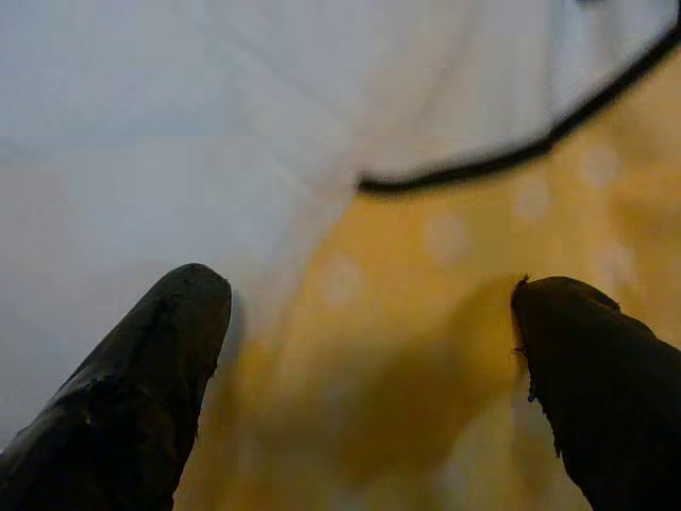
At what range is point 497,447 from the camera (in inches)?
3.98

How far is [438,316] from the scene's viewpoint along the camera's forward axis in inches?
4.26

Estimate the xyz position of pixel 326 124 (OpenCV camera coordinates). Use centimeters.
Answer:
(-0.4, -3.6, 12.0)

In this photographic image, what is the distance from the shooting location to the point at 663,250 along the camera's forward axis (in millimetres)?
109

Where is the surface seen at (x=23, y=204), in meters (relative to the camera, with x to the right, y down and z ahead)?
(-0.079, -0.012, 0.107)

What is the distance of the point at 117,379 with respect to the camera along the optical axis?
0.198 feet

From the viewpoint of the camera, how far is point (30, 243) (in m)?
0.105

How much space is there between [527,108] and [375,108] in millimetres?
44

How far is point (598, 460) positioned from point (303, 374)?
0.062 metres

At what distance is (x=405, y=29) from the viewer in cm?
13.2

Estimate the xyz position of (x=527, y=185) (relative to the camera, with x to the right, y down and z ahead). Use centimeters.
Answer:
(5.2, -1.8, 11.8)

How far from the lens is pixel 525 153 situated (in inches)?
4.72

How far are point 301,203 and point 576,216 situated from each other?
0.242ft

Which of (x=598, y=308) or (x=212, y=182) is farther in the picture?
(x=212, y=182)

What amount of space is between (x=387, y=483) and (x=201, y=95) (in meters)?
0.112

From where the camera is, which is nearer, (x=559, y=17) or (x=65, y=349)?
(x=65, y=349)

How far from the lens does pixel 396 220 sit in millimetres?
115

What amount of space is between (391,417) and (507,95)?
0.095m

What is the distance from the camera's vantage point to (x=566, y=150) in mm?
120

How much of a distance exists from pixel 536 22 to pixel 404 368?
4.44 inches
